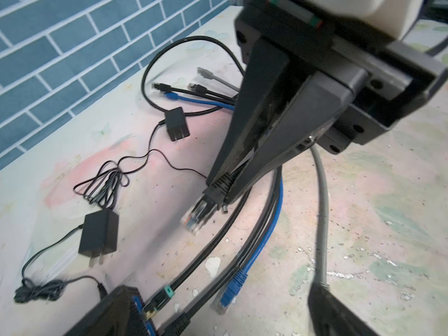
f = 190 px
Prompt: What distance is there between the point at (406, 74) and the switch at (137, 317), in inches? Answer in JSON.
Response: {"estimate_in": 9.7}

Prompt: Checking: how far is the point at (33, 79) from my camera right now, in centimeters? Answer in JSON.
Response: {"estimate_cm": 38.5}

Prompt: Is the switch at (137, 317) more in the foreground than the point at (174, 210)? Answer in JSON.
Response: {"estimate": true}

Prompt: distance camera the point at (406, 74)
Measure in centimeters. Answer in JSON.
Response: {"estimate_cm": 8.8}

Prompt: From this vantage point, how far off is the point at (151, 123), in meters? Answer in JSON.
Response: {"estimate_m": 0.375}

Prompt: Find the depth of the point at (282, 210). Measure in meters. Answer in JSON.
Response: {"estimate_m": 0.237}

